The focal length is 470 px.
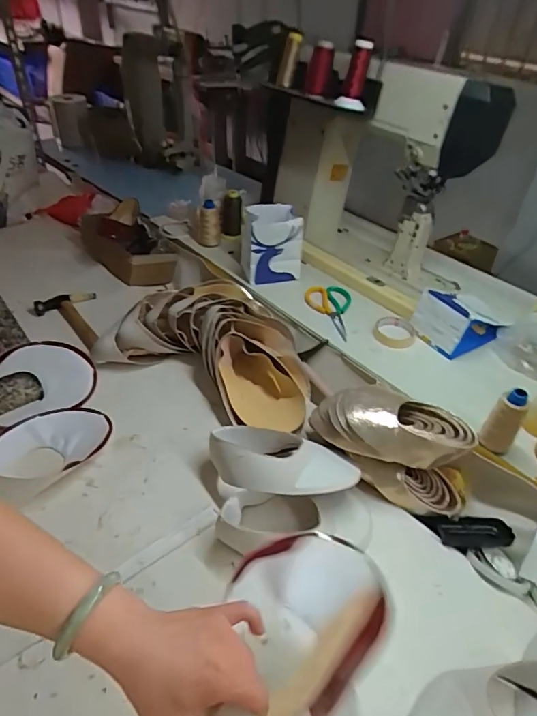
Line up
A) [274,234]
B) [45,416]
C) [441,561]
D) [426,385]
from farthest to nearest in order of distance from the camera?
[274,234], [426,385], [45,416], [441,561]

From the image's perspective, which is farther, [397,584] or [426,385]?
[426,385]

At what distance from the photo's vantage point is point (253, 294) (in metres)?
1.081

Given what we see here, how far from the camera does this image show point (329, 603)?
0.473 m

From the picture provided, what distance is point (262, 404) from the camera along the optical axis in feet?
2.940

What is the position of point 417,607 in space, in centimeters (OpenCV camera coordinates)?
(20.5, 34.4, 64.3)

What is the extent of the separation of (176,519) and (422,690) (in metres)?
0.394

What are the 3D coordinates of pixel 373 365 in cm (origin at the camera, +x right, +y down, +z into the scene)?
(21.6, 1.6, 96.1)

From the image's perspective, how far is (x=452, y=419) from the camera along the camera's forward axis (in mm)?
736

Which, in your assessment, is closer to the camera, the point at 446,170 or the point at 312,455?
the point at 312,455

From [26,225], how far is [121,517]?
1072 millimetres

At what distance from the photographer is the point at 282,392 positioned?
0.896 meters

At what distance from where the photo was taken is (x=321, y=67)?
1010 millimetres

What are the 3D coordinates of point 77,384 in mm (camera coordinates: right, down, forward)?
(-370, 52, 900)

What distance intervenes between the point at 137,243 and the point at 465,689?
3.690 ft

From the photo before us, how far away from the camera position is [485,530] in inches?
29.20

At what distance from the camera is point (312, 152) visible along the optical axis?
47.02 inches

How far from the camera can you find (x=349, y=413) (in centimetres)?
76.1

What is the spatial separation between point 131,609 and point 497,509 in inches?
25.27

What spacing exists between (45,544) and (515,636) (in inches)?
24.07

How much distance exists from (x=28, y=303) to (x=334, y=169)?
33.32 inches

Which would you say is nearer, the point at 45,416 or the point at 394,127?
the point at 45,416

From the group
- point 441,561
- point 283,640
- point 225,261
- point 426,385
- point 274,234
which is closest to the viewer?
point 283,640
